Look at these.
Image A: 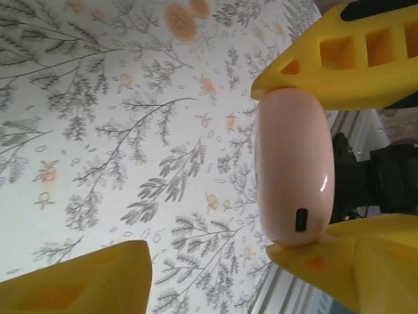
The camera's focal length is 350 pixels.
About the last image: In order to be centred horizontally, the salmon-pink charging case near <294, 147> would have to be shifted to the left.
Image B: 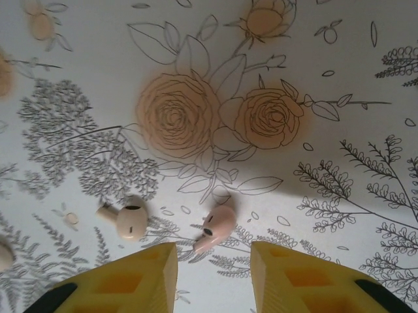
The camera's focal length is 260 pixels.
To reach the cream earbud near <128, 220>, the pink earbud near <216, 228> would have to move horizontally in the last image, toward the left.
